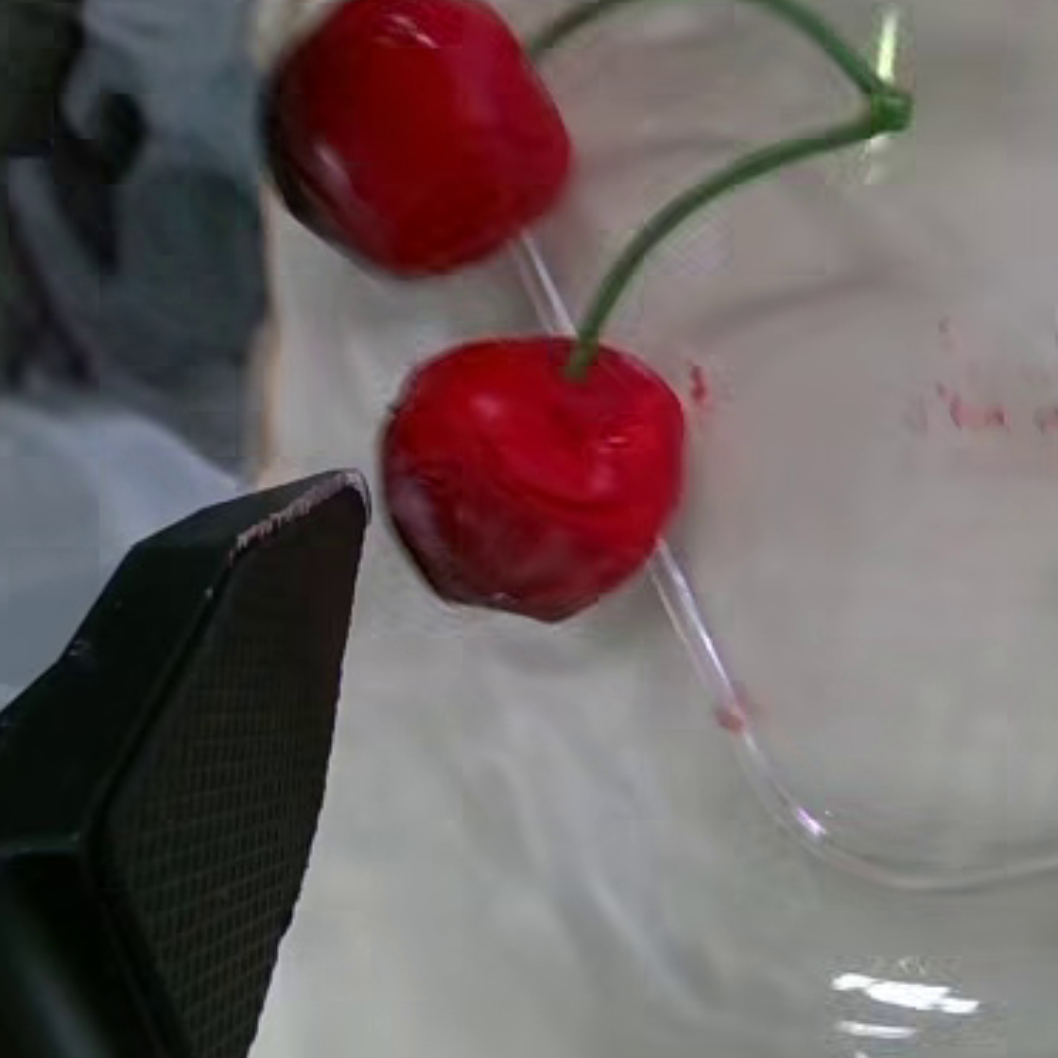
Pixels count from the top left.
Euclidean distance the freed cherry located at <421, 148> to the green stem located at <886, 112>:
1.9 inches
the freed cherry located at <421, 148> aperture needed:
1.2 inches
